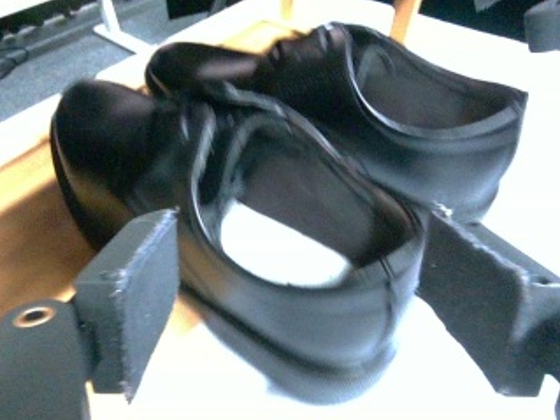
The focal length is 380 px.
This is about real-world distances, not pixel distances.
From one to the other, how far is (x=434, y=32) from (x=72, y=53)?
2.023 meters

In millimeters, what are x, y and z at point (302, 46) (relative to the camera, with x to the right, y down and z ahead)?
(13, -93, 218)

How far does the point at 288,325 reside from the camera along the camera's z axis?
0.170 metres

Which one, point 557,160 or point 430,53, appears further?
point 430,53

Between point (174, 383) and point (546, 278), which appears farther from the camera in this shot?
point (174, 383)

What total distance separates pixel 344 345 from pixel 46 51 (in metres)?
2.330

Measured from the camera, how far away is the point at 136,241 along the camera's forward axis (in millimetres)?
79

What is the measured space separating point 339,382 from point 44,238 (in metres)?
0.210

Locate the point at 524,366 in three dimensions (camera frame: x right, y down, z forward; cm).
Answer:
(4.4, 2.8, 7.0)

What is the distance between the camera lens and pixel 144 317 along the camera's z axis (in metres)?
0.074

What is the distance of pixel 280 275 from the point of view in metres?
0.238

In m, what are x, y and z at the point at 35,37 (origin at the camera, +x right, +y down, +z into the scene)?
(-1.328, -0.936, 2.010)

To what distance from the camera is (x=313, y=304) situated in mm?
161

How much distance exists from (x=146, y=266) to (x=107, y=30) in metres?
2.225

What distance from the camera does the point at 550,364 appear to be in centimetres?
6.9

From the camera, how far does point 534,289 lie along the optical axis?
0.066 metres

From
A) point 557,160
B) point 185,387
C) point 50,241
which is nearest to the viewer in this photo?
point 185,387

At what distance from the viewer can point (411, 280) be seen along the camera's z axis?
172mm

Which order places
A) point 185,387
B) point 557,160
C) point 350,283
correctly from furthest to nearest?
point 557,160 → point 185,387 → point 350,283

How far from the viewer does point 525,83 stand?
0.383 metres

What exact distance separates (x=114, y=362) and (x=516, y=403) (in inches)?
8.49

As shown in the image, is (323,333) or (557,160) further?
(557,160)

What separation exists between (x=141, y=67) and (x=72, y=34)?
207.4 centimetres
